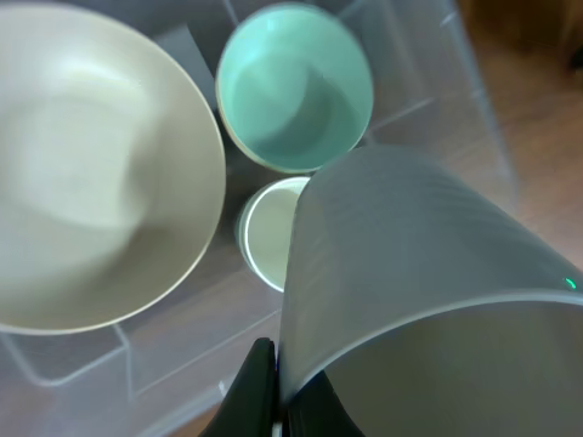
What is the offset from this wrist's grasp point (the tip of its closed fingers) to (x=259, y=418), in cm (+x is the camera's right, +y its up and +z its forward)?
(-0.3, 0.3, -3.5)

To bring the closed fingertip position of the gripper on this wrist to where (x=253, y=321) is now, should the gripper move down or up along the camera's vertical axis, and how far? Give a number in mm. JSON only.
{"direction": "down", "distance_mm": 60}

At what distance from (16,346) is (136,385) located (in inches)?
3.88

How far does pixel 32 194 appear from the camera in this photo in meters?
0.276

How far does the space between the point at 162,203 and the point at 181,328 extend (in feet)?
0.373

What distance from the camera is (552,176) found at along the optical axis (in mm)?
455

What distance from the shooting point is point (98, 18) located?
250mm

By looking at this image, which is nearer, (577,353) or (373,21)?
(577,353)

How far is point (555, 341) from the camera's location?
108 mm

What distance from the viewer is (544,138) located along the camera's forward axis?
44.9 cm

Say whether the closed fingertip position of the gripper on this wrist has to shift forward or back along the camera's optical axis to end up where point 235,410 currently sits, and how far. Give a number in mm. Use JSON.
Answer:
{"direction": "back", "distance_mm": 34}

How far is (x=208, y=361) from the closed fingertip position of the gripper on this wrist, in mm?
281

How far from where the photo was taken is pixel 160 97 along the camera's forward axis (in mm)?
287

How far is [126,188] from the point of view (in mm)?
299

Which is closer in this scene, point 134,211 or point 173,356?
point 134,211

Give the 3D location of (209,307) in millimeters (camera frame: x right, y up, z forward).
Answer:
(-73, -79, 348)

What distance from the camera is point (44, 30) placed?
0.810 ft

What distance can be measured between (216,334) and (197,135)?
17.6 cm

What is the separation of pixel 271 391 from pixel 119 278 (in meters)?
0.243

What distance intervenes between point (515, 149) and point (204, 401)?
414 mm

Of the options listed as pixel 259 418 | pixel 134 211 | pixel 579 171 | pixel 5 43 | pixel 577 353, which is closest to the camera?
pixel 259 418

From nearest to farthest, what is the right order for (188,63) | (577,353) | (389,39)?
(577,353)
(188,63)
(389,39)

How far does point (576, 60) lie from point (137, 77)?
48.0cm

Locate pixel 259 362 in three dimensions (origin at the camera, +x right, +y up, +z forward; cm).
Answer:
(-0.7, -2.9, 7.9)

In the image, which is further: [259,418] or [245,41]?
[245,41]

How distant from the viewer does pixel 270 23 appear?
0.291 metres

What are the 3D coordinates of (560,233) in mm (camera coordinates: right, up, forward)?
(316, -18, 464)
